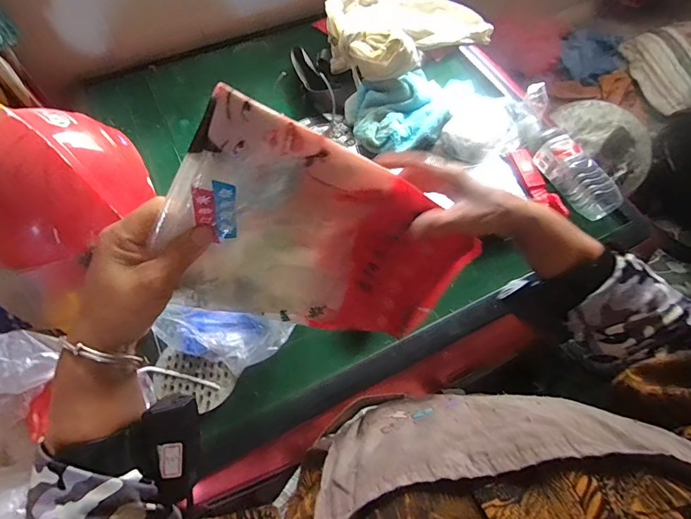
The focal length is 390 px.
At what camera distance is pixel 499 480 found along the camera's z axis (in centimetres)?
21.8

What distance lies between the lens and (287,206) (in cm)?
30.8

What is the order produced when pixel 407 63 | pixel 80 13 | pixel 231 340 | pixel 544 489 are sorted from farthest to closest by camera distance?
pixel 80 13 → pixel 407 63 → pixel 231 340 → pixel 544 489

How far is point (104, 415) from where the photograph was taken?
10.73 inches

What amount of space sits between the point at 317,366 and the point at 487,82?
70.5cm

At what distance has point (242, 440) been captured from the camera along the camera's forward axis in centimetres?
53.7

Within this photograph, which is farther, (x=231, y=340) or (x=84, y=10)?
(x=84, y=10)

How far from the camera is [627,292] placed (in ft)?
1.08

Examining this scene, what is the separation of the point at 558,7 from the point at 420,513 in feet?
5.38

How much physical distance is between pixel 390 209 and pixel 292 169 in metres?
0.10

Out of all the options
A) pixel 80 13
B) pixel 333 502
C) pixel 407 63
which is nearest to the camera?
pixel 333 502

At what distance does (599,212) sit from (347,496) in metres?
0.65

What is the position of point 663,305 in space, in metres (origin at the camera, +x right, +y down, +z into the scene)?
(0.263, 0.038, 0.325)

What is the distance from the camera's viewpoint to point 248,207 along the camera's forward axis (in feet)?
0.97

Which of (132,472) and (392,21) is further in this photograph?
(392,21)

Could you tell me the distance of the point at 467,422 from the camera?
26.2cm

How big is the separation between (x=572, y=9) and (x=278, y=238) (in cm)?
152.4

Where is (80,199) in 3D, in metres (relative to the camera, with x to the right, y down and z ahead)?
(-0.346, -0.078, 0.513)

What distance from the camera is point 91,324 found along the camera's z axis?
26.3 cm

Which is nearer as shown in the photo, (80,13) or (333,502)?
(333,502)

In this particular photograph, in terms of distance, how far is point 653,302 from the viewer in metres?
0.33

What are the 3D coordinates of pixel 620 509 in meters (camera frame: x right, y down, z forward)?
(0.133, 0.121, 0.190)
